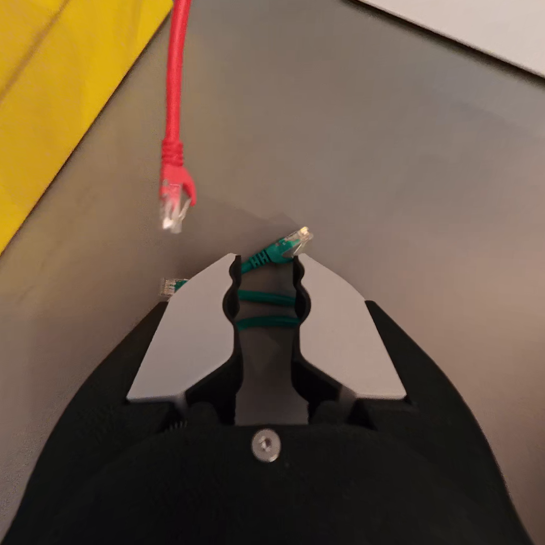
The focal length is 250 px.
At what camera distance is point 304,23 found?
0.169m

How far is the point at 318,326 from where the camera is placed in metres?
0.084

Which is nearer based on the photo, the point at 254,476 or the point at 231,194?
the point at 254,476

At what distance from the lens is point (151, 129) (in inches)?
7.07

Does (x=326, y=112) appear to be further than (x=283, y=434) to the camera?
Yes

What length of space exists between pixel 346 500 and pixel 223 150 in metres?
0.182

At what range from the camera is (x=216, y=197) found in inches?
6.55

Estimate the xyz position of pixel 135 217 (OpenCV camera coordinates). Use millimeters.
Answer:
(-96, -39, 174)

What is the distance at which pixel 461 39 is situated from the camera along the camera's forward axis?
0.482 feet

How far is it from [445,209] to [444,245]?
0.021 metres

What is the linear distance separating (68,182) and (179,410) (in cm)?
20.7

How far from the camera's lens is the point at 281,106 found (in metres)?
0.165

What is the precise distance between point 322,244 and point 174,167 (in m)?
0.091

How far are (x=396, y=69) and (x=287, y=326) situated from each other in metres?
0.173

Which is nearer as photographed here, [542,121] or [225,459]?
[225,459]

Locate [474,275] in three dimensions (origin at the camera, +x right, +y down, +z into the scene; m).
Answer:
(0.111, 0.001, 0.137)

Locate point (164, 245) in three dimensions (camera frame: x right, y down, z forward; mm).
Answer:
(-74, -18, 169)

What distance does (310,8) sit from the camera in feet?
0.554

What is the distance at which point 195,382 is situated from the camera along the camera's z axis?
0.066m

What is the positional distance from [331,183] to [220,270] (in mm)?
92

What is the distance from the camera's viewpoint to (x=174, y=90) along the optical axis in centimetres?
10.6
